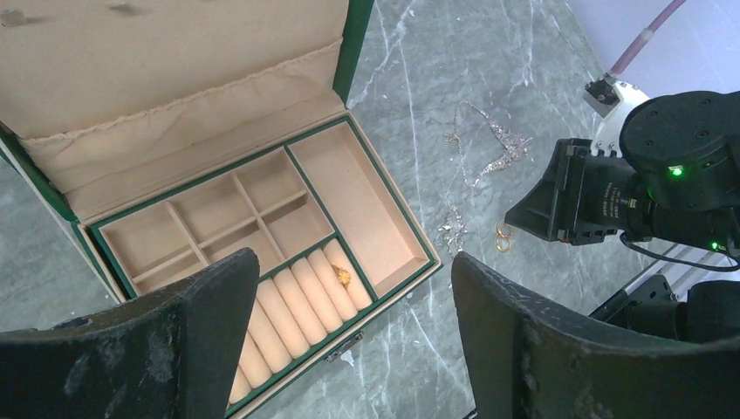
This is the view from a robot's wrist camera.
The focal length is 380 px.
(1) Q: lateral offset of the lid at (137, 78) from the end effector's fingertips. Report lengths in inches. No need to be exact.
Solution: Just about 5 inches to the left.
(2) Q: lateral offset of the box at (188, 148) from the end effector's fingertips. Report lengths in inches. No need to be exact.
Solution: Just about 5 inches to the left.
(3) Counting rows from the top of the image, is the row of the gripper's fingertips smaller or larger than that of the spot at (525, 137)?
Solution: The row number is larger for the gripper's fingertips.
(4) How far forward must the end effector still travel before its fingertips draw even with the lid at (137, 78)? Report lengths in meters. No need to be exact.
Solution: About 0.11 meters.
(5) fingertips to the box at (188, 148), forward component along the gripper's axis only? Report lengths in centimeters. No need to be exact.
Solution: I'd say 13 centimeters.
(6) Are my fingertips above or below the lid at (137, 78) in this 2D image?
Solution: The fingertips appear below the lid at (137, 78) in the 2D image.
